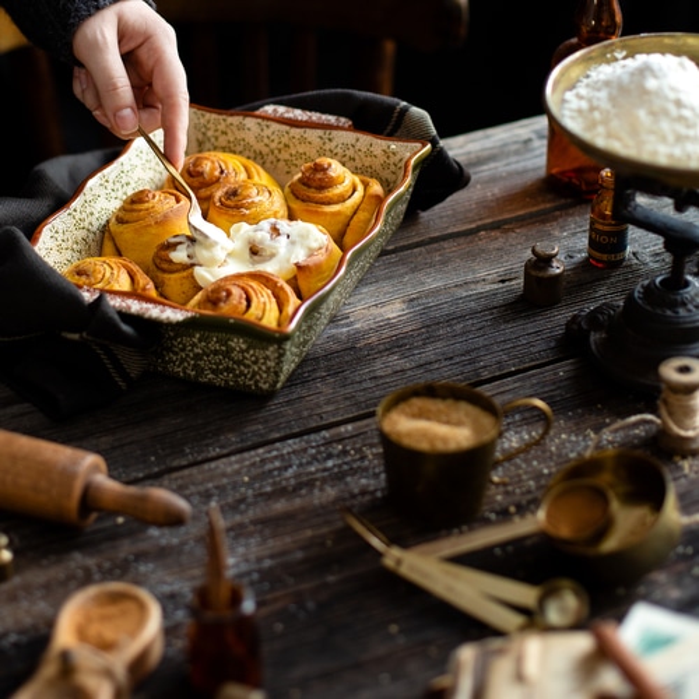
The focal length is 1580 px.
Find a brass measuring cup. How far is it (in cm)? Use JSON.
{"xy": [608, 530], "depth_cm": 96.2}
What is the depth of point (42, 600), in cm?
97.4
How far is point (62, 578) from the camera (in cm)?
99.0
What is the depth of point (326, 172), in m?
1.277
